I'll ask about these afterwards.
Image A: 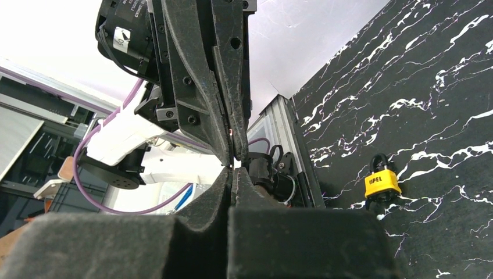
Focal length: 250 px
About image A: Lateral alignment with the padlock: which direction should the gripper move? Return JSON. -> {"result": "right"}
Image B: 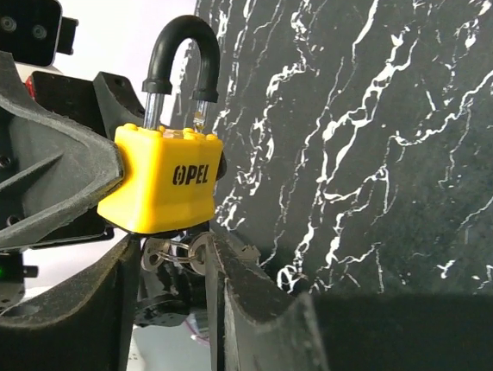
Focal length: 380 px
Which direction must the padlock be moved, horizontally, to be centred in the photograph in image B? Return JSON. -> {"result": "right"}
